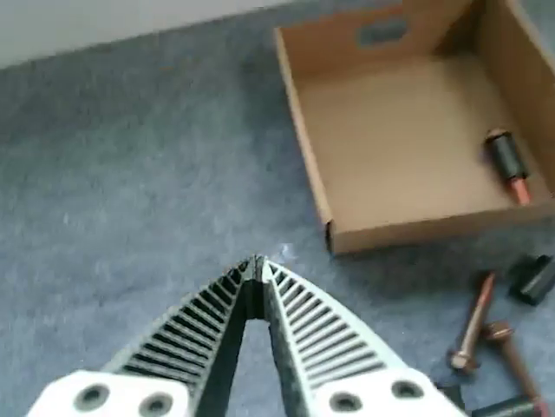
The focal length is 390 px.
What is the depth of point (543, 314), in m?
0.26
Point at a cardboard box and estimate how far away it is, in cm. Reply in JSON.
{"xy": [394, 116], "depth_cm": 34.0}
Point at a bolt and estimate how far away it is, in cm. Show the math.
Location: (498, 332)
Endpoints: (492, 323), (535, 385)
Apparent span = √((535 − 492)² + (385 − 323)²) = 75 px
Real span ≈ 4.6 cm
Distance = focal length × real span / apparent span = 390 × 4.6 / 75 = 23.9 cm
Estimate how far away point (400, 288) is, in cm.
28.2
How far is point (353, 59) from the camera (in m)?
0.37
